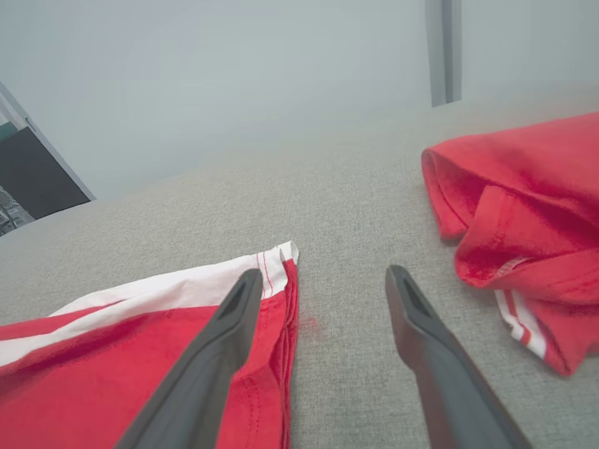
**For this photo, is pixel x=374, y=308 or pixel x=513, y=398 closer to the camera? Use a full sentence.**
In this photo, of pixel x=374, y=308 and pixel x=513, y=398, the one closer to the camera is pixel x=513, y=398.

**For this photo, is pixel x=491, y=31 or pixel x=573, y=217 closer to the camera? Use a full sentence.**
In this photo, of pixel x=491, y=31 and pixel x=573, y=217, the one closer to the camera is pixel x=573, y=217.

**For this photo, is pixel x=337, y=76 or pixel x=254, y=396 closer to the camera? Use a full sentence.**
In this photo, of pixel x=337, y=76 and pixel x=254, y=396, the one closer to the camera is pixel x=254, y=396.

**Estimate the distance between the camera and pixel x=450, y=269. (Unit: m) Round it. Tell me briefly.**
Looking through the camera, pixel x=450, y=269 is about 0.18 m away.

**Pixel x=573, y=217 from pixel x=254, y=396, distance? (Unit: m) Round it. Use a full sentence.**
In the real scene, pixel x=573, y=217 and pixel x=254, y=396 are separated by 0.18 m, point to point.

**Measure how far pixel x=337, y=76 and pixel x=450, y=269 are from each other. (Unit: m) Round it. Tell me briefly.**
Between pixel x=337, y=76 and pixel x=450, y=269, the distance is 0.61 m.

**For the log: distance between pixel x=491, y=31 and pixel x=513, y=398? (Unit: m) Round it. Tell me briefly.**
The estimated distance from pixel x=513, y=398 to pixel x=491, y=31 is 0.72 m.

